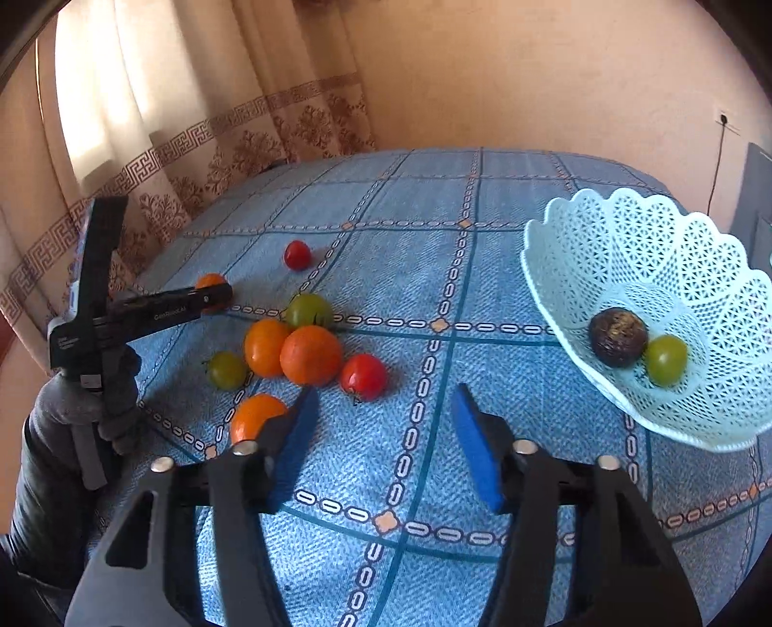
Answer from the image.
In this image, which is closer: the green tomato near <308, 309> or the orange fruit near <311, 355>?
The orange fruit is nearer.
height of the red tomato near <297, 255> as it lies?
It's 0.9 inches tall.
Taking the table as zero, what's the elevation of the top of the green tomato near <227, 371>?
Its top is 0.9 inches up.
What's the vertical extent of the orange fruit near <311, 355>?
It's 1.3 inches tall.
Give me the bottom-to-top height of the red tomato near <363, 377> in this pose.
I'd say 0.8 inches.
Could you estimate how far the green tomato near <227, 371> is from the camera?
I'd estimate 7.4 inches.
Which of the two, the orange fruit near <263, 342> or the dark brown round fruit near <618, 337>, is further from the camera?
The orange fruit, it's more distant.
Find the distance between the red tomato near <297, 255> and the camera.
That's 10.6 inches.
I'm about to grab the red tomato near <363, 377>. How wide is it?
Somewhere near 1.0 inches.
